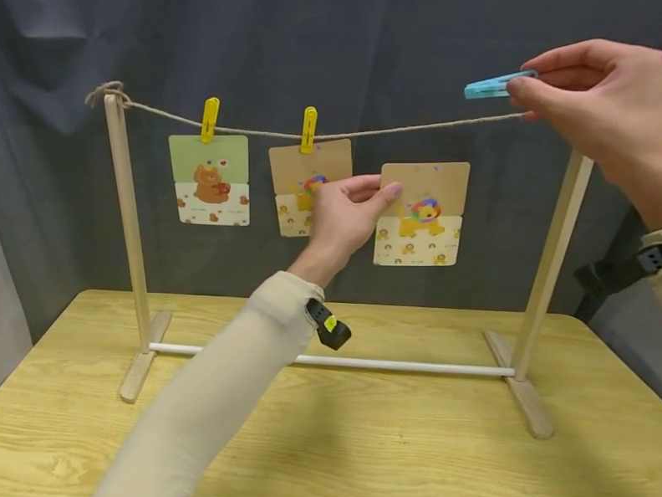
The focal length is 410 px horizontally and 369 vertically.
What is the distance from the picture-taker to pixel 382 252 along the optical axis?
0.511 metres

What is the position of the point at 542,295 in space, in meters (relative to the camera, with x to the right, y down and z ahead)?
(0.273, 0.069, 0.615)

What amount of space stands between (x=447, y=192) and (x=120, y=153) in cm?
39.4

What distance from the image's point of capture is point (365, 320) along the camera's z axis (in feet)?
2.688

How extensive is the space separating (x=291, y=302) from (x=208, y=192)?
22.2cm

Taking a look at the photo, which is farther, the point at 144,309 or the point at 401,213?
the point at 144,309

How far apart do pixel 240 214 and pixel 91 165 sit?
0.352 m

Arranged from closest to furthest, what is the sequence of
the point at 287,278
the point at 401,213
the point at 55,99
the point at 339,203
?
1. the point at 287,278
2. the point at 339,203
3. the point at 401,213
4. the point at 55,99

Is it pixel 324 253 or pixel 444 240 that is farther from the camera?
pixel 444 240

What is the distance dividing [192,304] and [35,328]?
296mm

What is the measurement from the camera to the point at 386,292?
0.863 metres

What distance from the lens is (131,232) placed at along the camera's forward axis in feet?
1.744

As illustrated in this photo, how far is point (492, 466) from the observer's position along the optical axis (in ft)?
1.852

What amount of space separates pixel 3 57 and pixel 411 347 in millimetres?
826

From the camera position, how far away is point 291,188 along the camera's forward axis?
0.512 metres

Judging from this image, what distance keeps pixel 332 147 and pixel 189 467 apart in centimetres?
38.5

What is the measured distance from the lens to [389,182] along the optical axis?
0.481 m

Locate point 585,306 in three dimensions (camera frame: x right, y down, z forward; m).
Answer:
(0.481, 0.125, 0.918)

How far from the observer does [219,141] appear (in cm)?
47.5

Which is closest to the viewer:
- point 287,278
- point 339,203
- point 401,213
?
point 287,278

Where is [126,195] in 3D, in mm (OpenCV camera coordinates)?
(-268, -78, 500)

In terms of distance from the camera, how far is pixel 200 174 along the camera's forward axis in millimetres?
496

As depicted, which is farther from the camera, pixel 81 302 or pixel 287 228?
pixel 81 302
